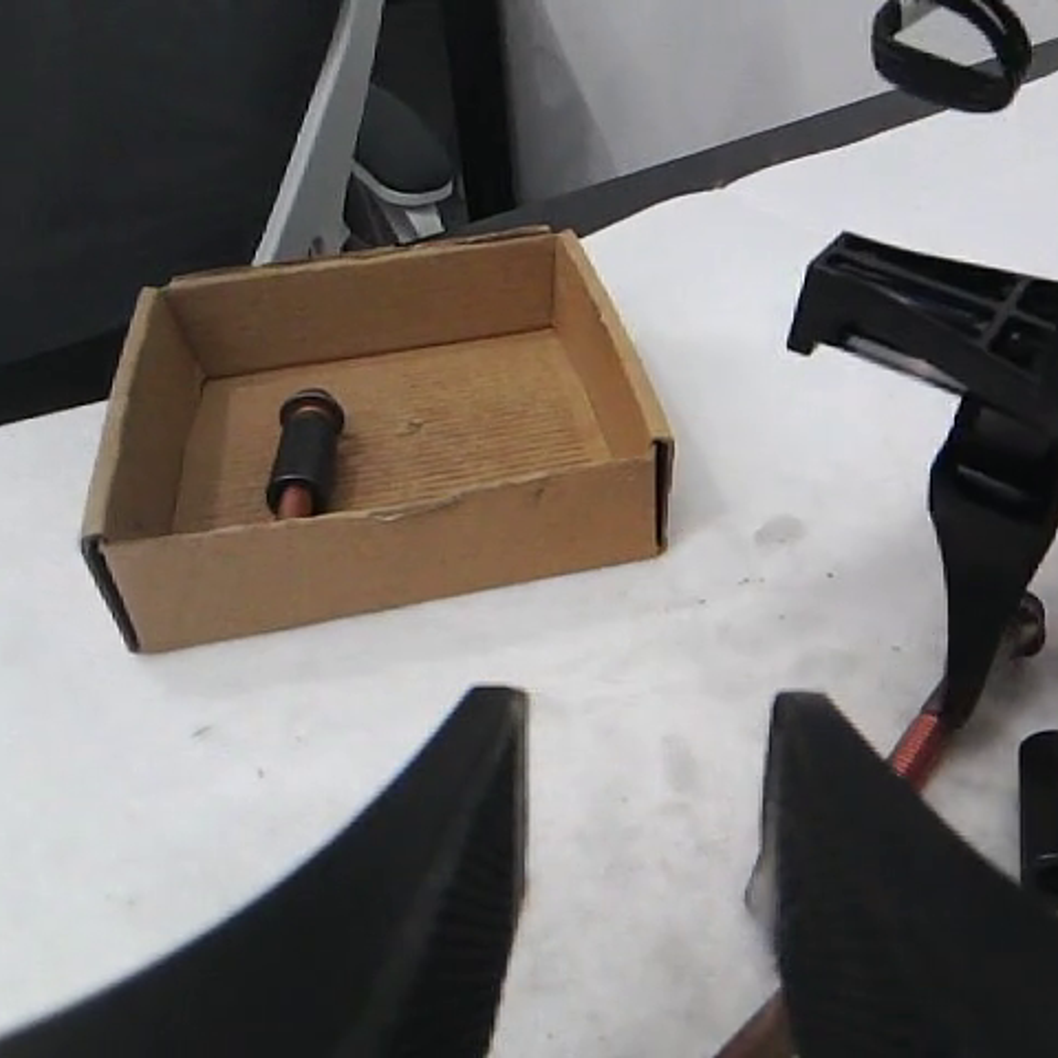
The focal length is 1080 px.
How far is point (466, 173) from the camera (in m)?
1.43
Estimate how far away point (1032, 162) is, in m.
0.57
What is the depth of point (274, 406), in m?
0.40
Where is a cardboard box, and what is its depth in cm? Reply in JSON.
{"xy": [508, 441], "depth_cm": 37.3}
